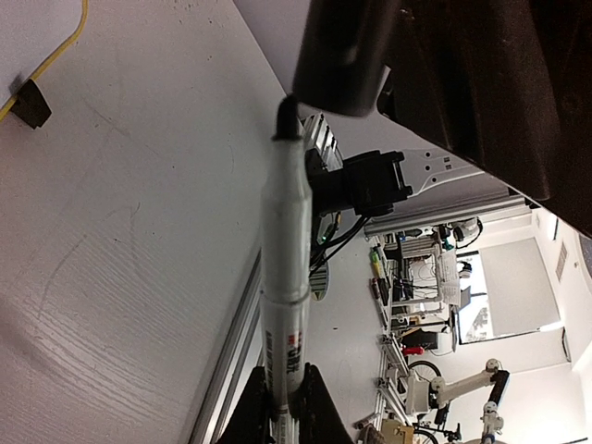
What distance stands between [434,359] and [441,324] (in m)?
2.349

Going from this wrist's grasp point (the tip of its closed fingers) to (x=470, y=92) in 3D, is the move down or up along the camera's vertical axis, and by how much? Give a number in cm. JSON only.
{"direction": "up", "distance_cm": 7.7}

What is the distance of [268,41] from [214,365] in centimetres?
49.9

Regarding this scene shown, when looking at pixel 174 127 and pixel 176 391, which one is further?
pixel 174 127

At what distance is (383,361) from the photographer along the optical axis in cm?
73.6

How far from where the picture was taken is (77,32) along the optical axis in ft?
0.560

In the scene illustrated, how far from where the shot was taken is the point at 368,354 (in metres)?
0.632

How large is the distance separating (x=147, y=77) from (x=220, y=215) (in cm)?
16.0

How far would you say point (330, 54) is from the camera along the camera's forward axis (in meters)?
0.031

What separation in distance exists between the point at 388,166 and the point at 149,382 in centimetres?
35.7

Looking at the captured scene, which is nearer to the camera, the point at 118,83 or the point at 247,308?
the point at 118,83

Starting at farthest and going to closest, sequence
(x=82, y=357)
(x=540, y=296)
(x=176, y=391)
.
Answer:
1. (x=540, y=296)
2. (x=176, y=391)
3. (x=82, y=357)

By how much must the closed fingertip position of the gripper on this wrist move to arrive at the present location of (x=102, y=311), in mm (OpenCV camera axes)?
(-130, 14, 93)

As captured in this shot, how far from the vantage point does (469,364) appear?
12.405 ft

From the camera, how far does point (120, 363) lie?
188mm

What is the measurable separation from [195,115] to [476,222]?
6.803ft

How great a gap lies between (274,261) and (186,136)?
0.277 metres

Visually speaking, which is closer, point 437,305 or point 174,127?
point 174,127

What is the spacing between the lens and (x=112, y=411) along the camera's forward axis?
0.169 metres

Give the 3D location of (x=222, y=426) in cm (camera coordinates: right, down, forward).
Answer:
(-6.0, 19.1, 23.8)

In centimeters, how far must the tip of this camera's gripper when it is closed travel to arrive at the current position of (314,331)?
36.2

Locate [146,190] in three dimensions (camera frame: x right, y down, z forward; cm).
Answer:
(-11.8, -2.2, 24.5)

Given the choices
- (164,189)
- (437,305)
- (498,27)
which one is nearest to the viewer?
(498,27)

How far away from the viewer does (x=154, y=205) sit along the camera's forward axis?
0.249 m

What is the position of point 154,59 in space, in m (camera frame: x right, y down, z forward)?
(-0.134, -0.158, 0.271)

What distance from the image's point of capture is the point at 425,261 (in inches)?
110.14

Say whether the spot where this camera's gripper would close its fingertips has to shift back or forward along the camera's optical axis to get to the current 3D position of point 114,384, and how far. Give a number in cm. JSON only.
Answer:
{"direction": "forward", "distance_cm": 8.4}
